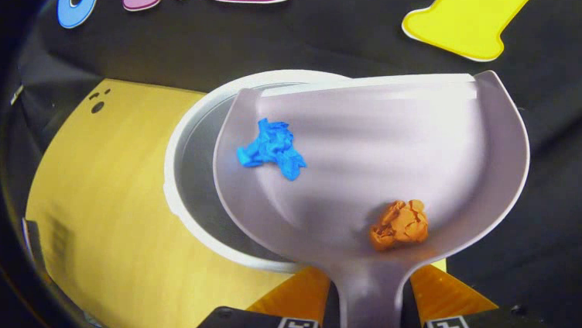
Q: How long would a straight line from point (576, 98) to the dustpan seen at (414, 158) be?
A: 17 in.
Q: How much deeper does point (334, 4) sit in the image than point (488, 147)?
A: 5 in.
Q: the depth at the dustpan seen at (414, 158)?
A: 6 in.
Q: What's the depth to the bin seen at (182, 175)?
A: 7 in.
